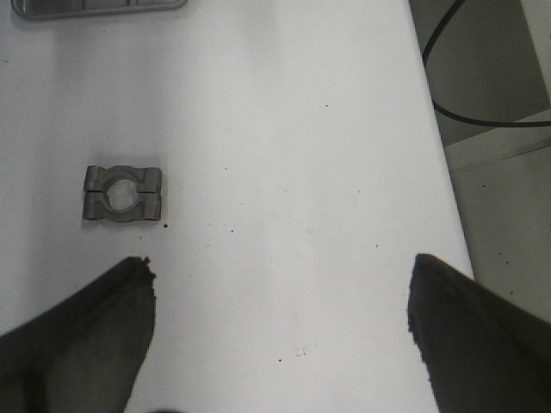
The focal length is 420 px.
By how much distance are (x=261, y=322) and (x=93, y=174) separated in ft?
0.535

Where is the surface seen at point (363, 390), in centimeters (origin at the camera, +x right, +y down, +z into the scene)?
(5.8, 13.4, 28.5)

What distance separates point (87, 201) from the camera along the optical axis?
0.310m

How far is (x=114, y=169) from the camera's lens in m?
0.317

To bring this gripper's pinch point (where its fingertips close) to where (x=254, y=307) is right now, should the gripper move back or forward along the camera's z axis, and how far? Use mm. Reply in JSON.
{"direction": "forward", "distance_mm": 184}

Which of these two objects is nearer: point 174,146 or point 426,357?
point 426,357

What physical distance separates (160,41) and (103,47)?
0.154 ft

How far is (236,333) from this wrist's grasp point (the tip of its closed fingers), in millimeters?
193

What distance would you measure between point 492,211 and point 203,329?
1.917 ft

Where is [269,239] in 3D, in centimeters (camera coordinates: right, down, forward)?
(-0.4, 3.7, 31.3)

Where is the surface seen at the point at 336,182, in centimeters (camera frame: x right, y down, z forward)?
(4.6, -0.5, 32.6)

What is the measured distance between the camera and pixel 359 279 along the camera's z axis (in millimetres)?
305

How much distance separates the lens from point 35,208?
0.320 m

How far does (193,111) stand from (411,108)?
0.577ft

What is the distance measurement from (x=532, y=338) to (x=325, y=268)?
0.239 metres

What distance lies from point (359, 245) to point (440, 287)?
8.61 inches

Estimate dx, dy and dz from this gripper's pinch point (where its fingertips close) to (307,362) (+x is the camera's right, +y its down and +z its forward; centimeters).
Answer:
(2.2, 8.5, 17.4)

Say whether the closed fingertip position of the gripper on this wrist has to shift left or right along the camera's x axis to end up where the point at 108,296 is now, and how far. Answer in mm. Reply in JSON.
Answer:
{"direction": "left", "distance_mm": 35}

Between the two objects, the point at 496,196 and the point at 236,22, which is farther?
the point at 496,196

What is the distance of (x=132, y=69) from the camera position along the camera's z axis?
0.352 meters

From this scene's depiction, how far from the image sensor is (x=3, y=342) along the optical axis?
0.071 meters

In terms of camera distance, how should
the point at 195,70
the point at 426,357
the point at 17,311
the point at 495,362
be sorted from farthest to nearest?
the point at 195,70 → the point at 17,311 → the point at 426,357 → the point at 495,362

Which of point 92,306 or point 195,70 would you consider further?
point 195,70

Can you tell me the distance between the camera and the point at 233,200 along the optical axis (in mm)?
321

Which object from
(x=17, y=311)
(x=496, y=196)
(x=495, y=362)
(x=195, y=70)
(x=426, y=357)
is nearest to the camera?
(x=495, y=362)

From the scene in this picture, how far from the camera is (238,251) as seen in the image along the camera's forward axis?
1.019ft

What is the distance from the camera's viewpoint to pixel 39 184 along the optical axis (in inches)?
12.78
